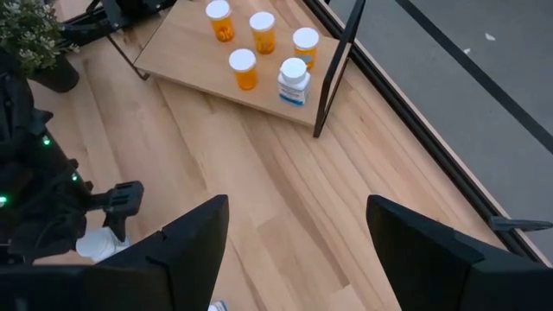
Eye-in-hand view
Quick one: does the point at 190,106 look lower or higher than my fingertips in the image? In the image, the point at 190,106 appears higher than the fingertips.
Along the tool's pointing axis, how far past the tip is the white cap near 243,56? Looks like 16.3 inches.
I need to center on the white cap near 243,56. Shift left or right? Left, no doubt.
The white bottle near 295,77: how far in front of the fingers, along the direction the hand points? About 14.1 inches, forward only.
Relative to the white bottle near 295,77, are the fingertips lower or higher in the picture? The fingertips are lower in the picture.
